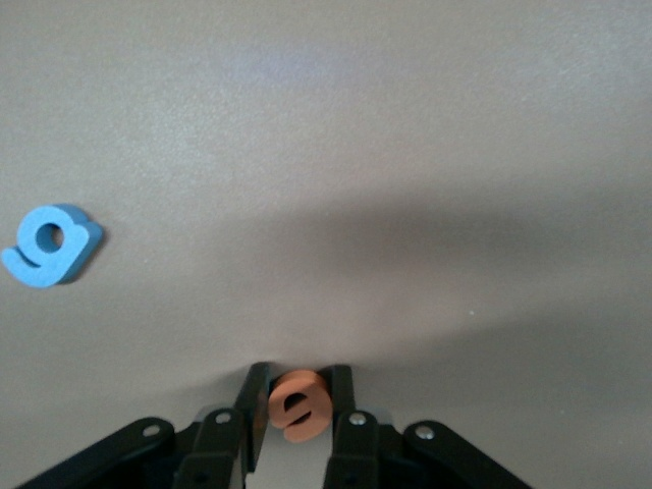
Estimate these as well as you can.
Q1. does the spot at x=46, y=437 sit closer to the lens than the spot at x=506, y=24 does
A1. No.

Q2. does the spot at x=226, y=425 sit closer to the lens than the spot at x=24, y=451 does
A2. Yes.

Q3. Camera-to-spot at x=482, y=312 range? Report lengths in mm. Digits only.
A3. 151

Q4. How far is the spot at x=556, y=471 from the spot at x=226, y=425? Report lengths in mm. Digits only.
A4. 138

